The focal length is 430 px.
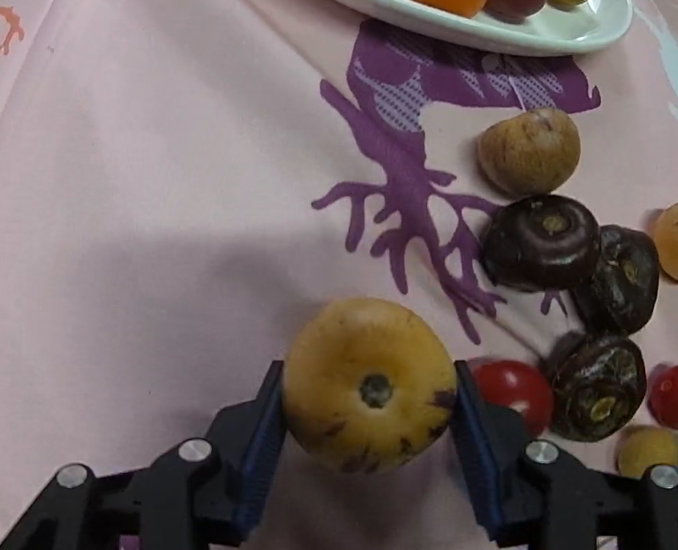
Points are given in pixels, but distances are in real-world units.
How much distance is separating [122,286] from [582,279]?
0.525 feet

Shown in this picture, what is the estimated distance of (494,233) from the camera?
0.469 ft

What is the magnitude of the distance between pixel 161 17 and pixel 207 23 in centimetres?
2.7

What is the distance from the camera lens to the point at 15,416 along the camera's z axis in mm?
116

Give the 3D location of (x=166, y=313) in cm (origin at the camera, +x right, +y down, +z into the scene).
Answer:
(-5.8, 1.3, 13.6)

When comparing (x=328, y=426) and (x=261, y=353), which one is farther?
(x=261, y=353)

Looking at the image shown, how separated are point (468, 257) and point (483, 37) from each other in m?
0.093

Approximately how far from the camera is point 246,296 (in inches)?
5.55

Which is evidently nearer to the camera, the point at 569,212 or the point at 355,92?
the point at 569,212

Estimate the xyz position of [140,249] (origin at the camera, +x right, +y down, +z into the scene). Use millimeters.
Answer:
(-70, -9, 139)

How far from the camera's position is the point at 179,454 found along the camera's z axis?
78 millimetres

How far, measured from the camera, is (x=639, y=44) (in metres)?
0.216

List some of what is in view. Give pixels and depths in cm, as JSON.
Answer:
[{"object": "pink tablecloth", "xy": [102, 182], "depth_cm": 14.3}]

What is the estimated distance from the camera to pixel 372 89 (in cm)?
16.9

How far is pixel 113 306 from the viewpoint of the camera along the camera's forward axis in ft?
0.436

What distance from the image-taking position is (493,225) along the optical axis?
14.5 centimetres

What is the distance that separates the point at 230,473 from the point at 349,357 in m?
0.038
